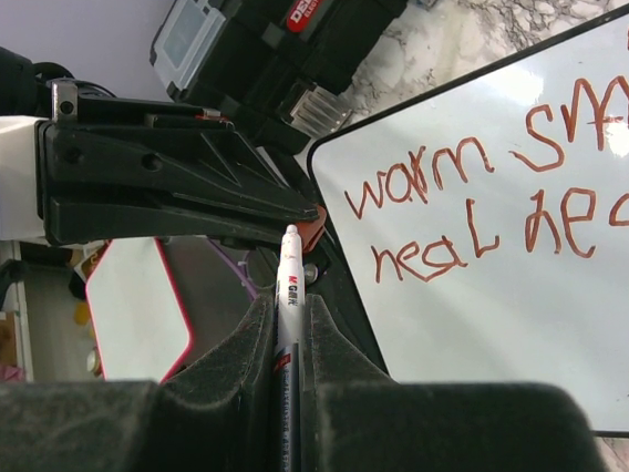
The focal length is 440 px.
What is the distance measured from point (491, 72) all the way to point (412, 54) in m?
0.293

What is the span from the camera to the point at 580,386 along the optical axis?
33.7cm

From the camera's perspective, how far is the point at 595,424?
0.340 m

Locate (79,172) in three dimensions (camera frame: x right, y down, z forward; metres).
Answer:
(-0.106, -0.029, 0.194)

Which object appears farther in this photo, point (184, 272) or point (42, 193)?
point (184, 272)

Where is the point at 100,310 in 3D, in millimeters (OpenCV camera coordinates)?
(-492, 172, 986)

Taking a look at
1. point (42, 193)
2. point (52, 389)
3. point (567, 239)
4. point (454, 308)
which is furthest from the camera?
point (454, 308)

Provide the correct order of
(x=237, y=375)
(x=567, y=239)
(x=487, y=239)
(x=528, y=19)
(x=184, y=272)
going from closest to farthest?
(x=237, y=375) → (x=567, y=239) → (x=487, y=239) → (x=528, y=19) → (x=184, y=272)

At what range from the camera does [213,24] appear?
1.683 ft

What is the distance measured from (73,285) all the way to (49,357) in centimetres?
51.5

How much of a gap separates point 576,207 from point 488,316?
110 mm

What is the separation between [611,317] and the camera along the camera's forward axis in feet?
1.017

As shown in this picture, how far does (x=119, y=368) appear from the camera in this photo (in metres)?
0.880

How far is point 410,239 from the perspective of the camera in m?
0.372

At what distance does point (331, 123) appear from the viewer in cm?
61.4

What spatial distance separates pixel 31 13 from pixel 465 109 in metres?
0.574

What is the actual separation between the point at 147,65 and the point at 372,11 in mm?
356

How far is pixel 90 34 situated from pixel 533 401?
731 mm

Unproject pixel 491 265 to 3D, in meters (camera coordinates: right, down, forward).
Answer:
(0.140, 0.023, 0.344)

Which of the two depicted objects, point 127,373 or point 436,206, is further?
point 127,373

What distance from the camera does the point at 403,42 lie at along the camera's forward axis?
58.1cm

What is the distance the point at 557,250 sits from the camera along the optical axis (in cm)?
31.5

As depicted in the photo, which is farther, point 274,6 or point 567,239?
point 274,6
